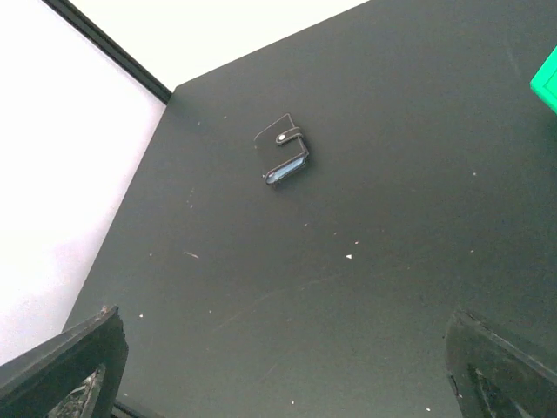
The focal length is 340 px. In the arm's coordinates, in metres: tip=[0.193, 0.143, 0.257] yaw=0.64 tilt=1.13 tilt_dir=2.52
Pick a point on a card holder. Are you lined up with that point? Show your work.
Card holder: at (281, 148)
Where the gripper would land, going straight down: (455, 399)
Offset right in the image ~ -0.150 m
Offset up in the image ~ 0.334 m
Image right, in the arm's axes = (cos(yaw), sin(yaw)) = (cos(0.64), sin(0.64)) = (0.802, 0.597)
Image up, in the arm's axes = (-sin(yaw), cos(yaw)) = (-0.597, 0.802)
Move = offset right * image right + offset up * image up = -0.150 * (0.802, 0.597) + 0.334 * (-0.597, 0.802) = (-0.320, 0.178) m
New position = tip + move = (0.193, 0.143) + (-0.320, 0.178) = (-0.127, 0.321) m
Distance to move = sqrt((-0.320)**2 + 0.178**2) = 0.366 m
Lined up (within 0.02 m)? 0.366 >= 0.02, so no
